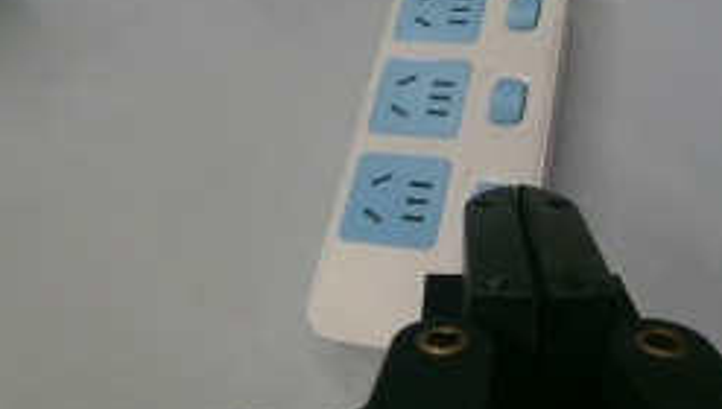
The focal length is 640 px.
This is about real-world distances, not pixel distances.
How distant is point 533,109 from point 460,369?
6.58 inches

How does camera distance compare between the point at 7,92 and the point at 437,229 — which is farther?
the point at 7,92

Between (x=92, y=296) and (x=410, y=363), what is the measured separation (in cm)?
23.9

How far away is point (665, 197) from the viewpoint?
0.710 ft

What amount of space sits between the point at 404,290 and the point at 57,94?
22.6 cm

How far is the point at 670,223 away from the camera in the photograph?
8.34 inches

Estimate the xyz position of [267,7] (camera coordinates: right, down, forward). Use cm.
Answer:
(-4.5, -9.7, 31.9)

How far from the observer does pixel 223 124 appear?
0.29 meters

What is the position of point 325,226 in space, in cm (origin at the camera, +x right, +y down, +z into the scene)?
(-1.3, 0.9, 25.5)

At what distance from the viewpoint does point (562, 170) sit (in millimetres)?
234

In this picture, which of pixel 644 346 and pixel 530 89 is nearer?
pixel 644 346

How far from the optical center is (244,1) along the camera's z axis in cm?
32.5

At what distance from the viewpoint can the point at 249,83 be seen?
300 millimetres

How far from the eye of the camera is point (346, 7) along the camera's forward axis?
303 millimetres

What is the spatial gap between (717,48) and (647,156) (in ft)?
0.18

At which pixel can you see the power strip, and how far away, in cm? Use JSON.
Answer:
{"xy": [445, 150], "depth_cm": 22.0}

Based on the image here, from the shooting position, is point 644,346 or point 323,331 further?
point 323,331

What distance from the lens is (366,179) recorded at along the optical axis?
0.22m
